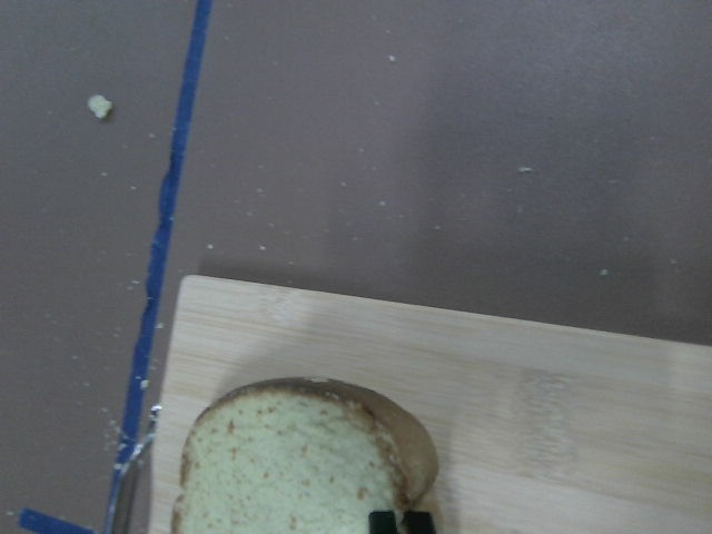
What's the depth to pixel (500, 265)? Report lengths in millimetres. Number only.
213
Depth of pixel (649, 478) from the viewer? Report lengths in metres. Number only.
0.175
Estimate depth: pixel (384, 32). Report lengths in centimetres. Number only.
24.3
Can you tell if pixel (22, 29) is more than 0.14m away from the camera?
yes
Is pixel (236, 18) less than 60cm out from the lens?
yes
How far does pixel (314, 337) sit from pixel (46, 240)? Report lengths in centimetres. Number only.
17.8
